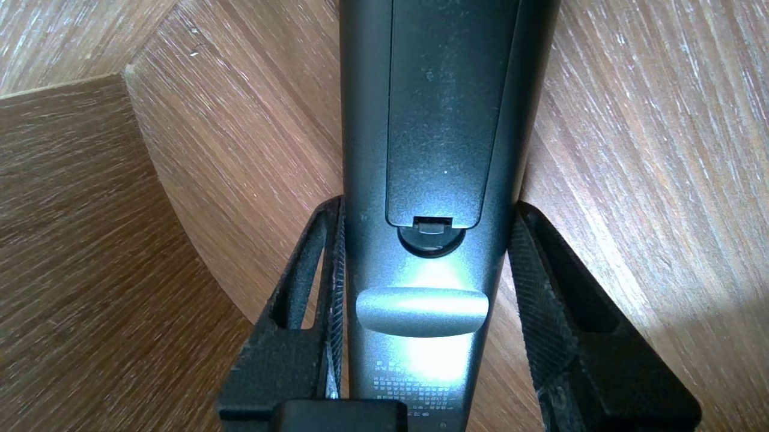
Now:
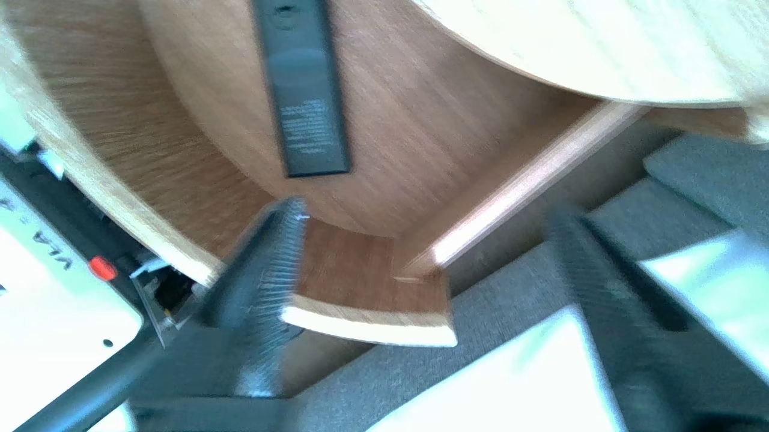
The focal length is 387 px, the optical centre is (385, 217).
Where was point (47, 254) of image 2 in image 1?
out of view
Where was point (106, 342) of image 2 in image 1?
out of view
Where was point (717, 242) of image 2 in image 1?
out of view
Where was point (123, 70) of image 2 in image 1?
[63, 267]
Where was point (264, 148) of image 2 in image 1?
hidden
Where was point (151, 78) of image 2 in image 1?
[128, 244]
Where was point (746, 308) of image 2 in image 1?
out of view
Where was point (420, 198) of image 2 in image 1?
out of view
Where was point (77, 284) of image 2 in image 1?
out of view
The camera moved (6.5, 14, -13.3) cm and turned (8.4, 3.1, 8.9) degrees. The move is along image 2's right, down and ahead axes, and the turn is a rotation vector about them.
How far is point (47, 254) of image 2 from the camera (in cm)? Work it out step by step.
Match in image 1: out of view, so can't triangulate
Depth by eye ≈ 26.5 cm
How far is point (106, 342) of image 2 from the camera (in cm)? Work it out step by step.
Match in image 1: out of view, so can't triangulate
Depth by eye ≈ 29.5 cm
